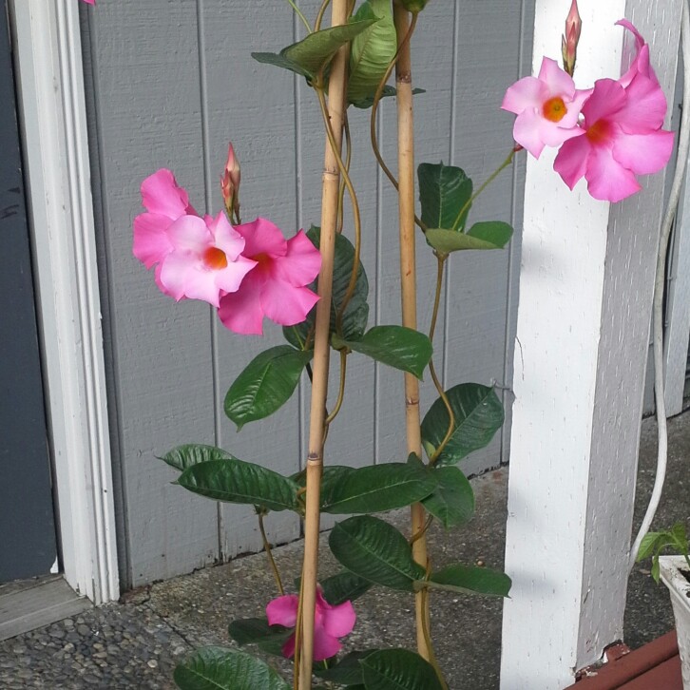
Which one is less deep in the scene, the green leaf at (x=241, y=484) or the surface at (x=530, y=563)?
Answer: The green leaf at (x=241, y=484).
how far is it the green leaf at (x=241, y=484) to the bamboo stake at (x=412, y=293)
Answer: 0.22 meters.
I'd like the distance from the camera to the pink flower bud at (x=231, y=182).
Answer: 1.13 meters.
